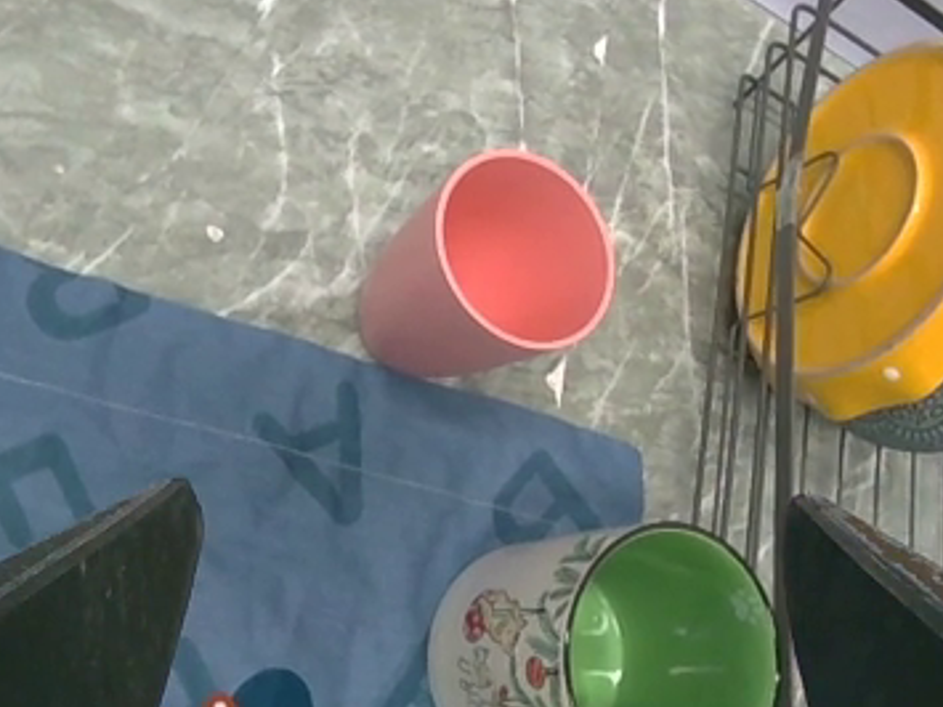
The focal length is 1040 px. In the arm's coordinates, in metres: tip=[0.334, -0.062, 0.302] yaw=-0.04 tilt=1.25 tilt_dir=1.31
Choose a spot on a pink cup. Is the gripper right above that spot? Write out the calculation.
Pink cup: pixel (492, 277)
Going straight down, the gripper lands at: (90, 630)
Error right in the image: about 0.138 m
Error up in the image: about 0.155 m
Image right, in the arm's axes = (cos(yaw), sin(yaw)) = (cos(-0.04), sin(-0.04)) = (0.999, -0.040)
Image up, in the arm's axes = (-sin(yaw), cos(yaw)) = (0.040, 0.999)
Move = error right * image right + error up * image up = 0.138 * (0.999, -0.040) + 0.155 * (0.040, 0.999) = (0.144, 0.149) m
New position = tip + move = (0.334, -0.062) + (0.144, 0.149) = (0.478, 0.087) m
Distance to move = sqrt(0.144^2 + 0.149^2) = 0.207 m
Lined up (within 0.02 m)? 0.207 >= 0.02, so no
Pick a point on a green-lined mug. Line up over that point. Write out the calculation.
Green-lined mug: pixel (604, 660)
Going straight down, the gripper lands at: (90, 630)
Error right in the image: about 0.218 m
Error up in the image: about -0.003 m
Image right, in the arm's axes = (cos(yaw), sin(yaw)) = (cos(-0.04), sin(-0.04)) = (0.999, -0.040)
Image up, in the arm's axes = (-sin(yaw), cos(yaw)) = (0.040, 0.999)
Move = error right * image right + error up * image up = 0.218 * (0.999, -0.040) + (-0.003) * (0.040, 0.999) = (0.218, -0.012) m
New position = tip + move = (0.334, -0.062) + (0.218, -0.012) = (0.552, -0.074) m
Distance to move = sqrt(0.218^2 + (-0.012)^2) = 0.218 m
Already lined up (within 0.02 m)? 0.218 >= 0.02, so no
